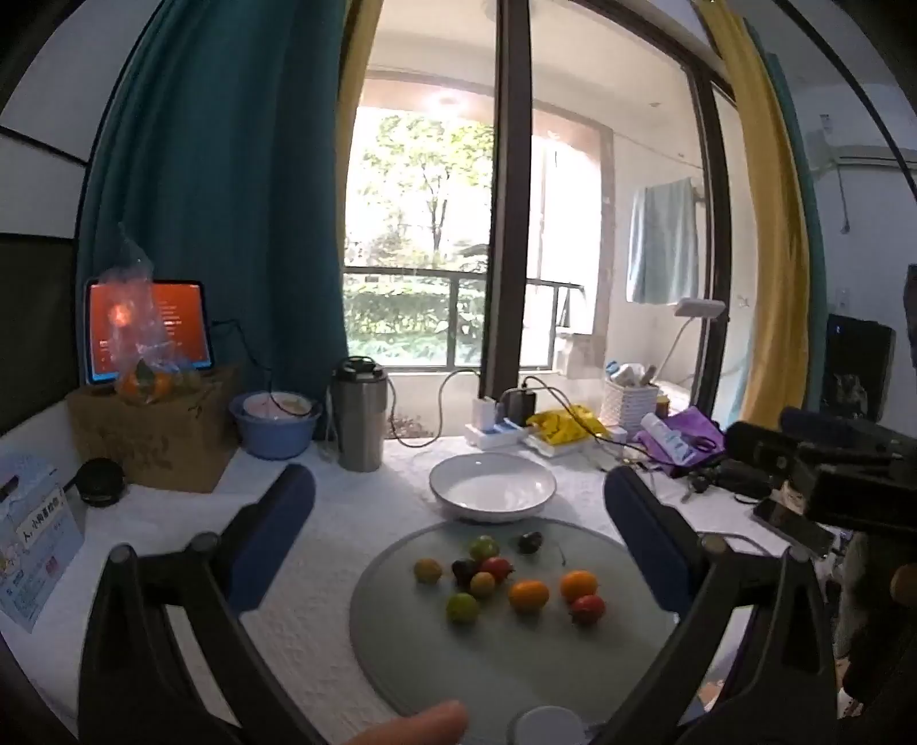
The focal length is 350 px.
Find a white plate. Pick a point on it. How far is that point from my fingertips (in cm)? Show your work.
Where the fingertips would meet: pixel (454, 461), depth ≈ 13.1 cm
White plate: pixel (485, 487), depth ≈ 49.0 cm
Forward = object depth − fingertip depth = 49.0 − 13.1 = 35.9 cm
Right of the fingertips ≈ 4.5 cm
Down from the fingertips ≈ 13.7 cm
Straight-line distance = √(forward² + right² + down²) = √(35.9² + 4.5² + 13.7²) = 38.7 cm
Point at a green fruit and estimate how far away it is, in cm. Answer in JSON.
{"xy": [463, 609], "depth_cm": 24.9}
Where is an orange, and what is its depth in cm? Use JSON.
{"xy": [580, 583], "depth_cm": 26.8}
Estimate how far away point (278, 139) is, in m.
0.441
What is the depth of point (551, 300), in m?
2.289
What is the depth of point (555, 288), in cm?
226.4
